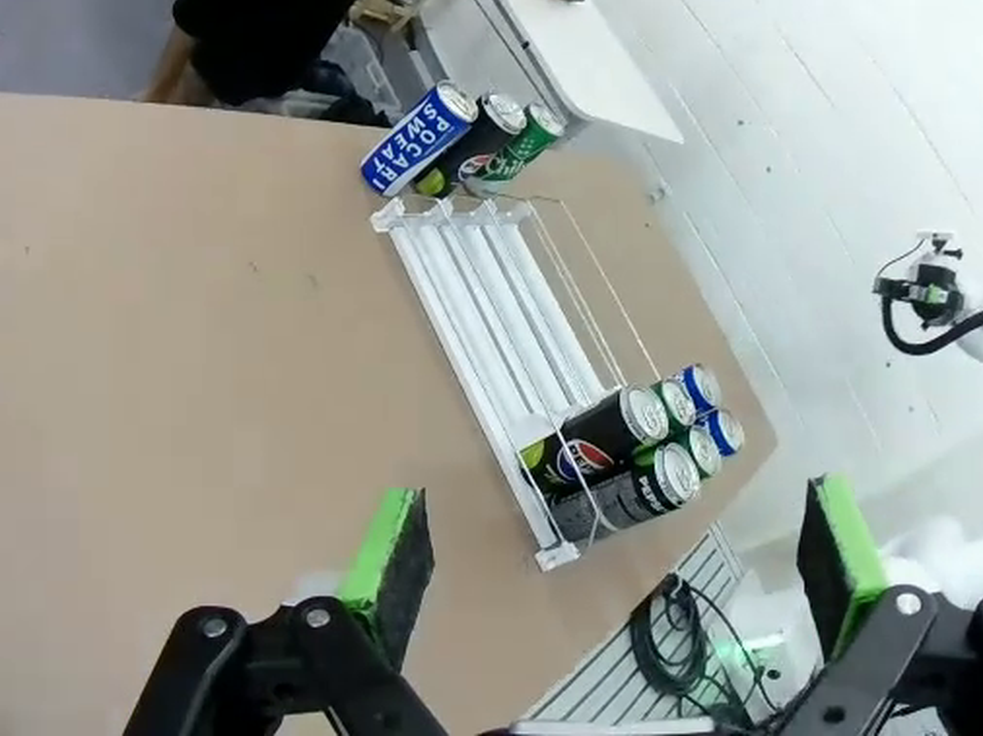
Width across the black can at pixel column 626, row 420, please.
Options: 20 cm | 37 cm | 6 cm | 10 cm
6 cm
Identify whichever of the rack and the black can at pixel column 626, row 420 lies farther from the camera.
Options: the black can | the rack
the rack
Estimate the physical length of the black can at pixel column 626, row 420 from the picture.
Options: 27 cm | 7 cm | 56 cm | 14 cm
14 cm
